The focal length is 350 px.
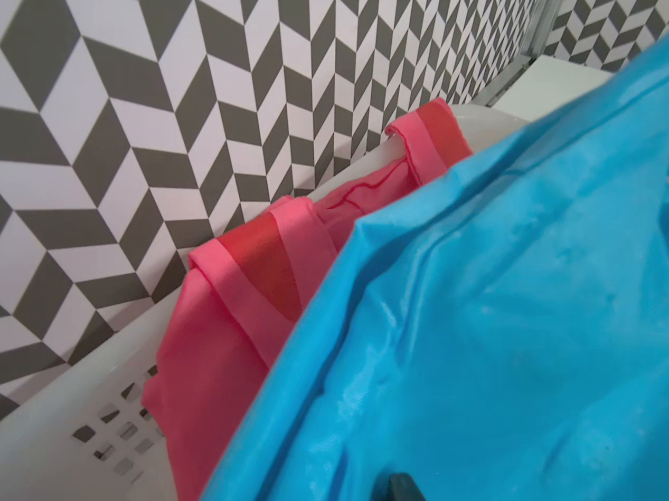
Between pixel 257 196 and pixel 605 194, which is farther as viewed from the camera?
pixel 257 196

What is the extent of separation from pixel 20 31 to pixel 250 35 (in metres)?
0.106

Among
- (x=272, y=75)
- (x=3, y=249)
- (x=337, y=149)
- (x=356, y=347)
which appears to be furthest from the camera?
(x=337, y=149)

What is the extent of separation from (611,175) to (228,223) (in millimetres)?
196

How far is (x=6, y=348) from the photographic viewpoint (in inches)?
5.84

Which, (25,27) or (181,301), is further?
(181,301)

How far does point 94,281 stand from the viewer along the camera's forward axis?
0.563 ft

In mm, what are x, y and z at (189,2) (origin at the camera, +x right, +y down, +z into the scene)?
(-65, -103, 156)

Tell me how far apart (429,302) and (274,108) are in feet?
0.594

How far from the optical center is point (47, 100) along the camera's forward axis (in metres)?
0.125

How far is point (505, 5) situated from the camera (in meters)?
0.483

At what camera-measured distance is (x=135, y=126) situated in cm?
15.7

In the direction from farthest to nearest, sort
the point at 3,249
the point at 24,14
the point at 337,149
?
the point at 337,149, the point at 3,249, the point at 24,14

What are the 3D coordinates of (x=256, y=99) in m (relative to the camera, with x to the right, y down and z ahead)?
(-0.048, -0.084, 0.212)

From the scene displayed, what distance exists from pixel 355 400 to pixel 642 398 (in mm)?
92

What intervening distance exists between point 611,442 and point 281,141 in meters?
0.217

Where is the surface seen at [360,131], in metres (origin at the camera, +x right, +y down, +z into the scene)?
(0.022, -0.101, 0.333)

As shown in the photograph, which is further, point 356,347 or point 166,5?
point 166,5

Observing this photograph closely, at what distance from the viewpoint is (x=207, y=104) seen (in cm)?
18.4

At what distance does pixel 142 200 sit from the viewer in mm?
175

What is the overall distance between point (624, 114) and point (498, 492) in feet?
0.319

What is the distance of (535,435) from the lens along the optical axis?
103 millimetres

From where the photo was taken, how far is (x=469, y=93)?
1.721 ft
